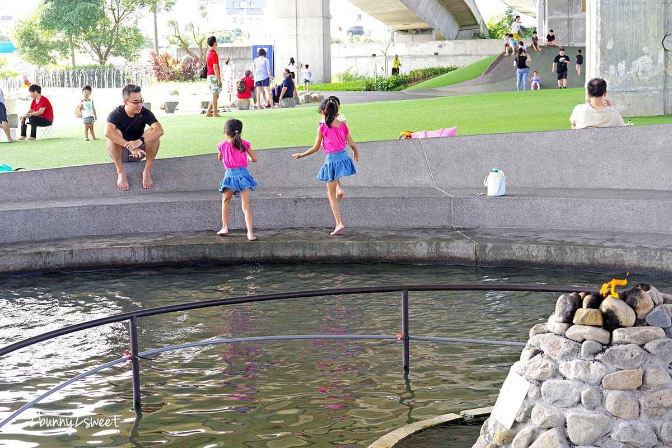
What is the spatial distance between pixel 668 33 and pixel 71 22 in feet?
158

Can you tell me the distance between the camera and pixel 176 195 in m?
10.4

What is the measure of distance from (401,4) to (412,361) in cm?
4260

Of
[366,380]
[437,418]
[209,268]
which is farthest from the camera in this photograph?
[209,268]

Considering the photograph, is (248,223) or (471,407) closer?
(471,407)

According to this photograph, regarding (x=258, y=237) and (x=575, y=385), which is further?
(x=258, y=237)

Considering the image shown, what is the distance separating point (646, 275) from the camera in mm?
7809

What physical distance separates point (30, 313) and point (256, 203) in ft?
11.2

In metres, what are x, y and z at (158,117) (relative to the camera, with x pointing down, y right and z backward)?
(-2.74, -4.58, -19.03)

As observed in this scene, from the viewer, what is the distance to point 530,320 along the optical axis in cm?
655

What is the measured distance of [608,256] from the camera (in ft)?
26.1

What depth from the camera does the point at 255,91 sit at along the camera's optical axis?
2209 cm

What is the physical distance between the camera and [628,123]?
11180mm

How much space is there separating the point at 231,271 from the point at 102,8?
5062 centimetres

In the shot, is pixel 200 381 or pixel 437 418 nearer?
pixel 437 418

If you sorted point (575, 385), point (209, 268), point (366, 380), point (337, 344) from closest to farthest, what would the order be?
1. point (575, 385)
2. point (366, 380)
3. point (337, 344)
4. point (209, 268)

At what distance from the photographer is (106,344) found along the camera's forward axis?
618 cm

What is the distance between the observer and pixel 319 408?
471 centimetres

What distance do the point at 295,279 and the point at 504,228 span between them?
2.81 metres

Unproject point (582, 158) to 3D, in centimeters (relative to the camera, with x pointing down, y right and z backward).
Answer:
(-91, 341, -1024)

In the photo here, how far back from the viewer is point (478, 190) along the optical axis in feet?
33.6

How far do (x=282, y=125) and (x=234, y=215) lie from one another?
20.6 feet

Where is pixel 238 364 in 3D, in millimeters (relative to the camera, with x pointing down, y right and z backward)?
(1067, -736, -5594)
